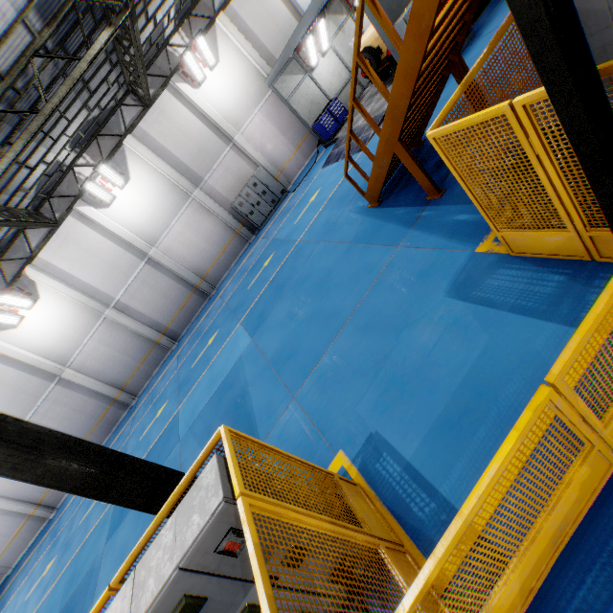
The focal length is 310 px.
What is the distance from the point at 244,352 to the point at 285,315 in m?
2.02

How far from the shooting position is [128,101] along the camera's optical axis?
15.3 metres

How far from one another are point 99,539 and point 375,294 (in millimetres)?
12473

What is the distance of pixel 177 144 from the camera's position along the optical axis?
16.4 metres

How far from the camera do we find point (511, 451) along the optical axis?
192 cm

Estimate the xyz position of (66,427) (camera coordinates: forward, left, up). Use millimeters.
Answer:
(17297, 13540, -6838)

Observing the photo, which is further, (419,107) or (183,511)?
(419,107)

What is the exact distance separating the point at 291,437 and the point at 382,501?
93.2 inches

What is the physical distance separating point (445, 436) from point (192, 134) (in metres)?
18.6

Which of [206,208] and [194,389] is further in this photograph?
[206,208]

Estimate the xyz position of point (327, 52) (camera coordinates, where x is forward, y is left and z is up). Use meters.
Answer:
(16.48, -1.11, 13.68)

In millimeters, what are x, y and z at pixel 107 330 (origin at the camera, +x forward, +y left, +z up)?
(17047, 11054, -1358)

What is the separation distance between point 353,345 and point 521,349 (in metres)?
2.89

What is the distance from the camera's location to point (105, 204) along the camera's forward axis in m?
15.8

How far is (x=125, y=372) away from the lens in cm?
1786

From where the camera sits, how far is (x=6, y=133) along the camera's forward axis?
9586mm

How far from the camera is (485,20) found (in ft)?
33.8

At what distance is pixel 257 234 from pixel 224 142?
5.30 metres

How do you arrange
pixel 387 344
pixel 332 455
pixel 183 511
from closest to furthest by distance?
1. pixel 183 511
2. pixel 332 455
3. pixel 387 344

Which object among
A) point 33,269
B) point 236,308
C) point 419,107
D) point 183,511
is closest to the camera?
point 183,511

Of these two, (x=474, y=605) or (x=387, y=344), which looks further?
(x=387, y=344)

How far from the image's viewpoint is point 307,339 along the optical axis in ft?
24.5

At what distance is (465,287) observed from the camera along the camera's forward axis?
4770 mm
